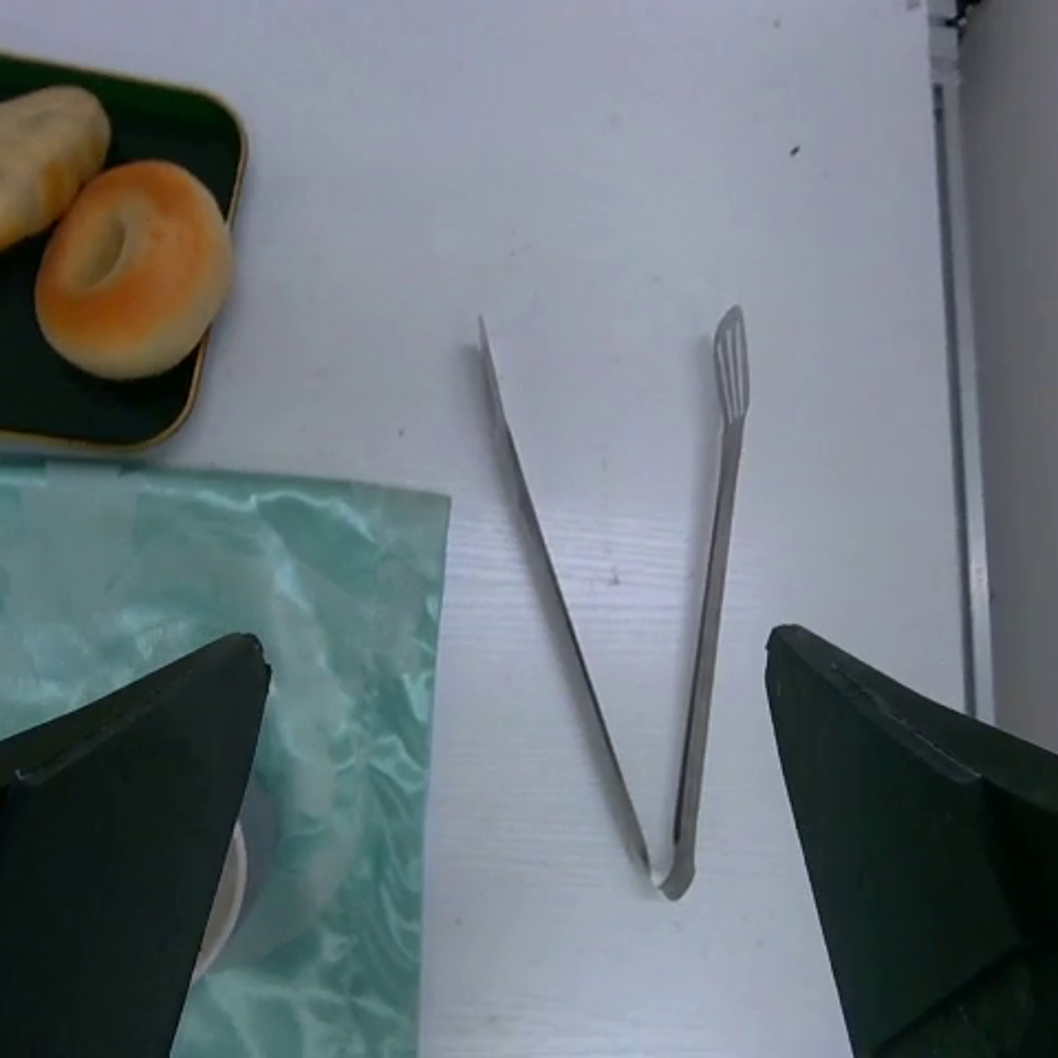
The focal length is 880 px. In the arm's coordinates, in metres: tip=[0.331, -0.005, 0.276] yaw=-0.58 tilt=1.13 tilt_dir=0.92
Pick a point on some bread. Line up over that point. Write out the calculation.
Bread: pixel (5, 164)
Going straight down, the gripper lands at: (456, 715)
Gap right in the image ~ -0.179 m
Gap up in the image ~ 0.202 m
Image right, in the arm's axes = (cos(yaw), sin(yaw)) = (cos(-0.58), sin(-0.58)) = (0.836, -0.548)
Image up, in the arm's axes = (-sin(yaw), cos(yaw)) = (0.548, 0.836)
Move = gap right * image right + gap up * image up = -0.179 * (0.836, -0.548) + 0.202 * (0.548, 0.836) = (-0.039, 0.267) m
Goal = tip + move = (0.331, -0.005) + (-0.039, 0.267) = (0.292, 0.262) m
Length of the move = sqrt((-0.039)**2 + 0.267**2) = 0.270 m
Already lined up (within 0.02 m)? 0.270 >= 0.02, so no
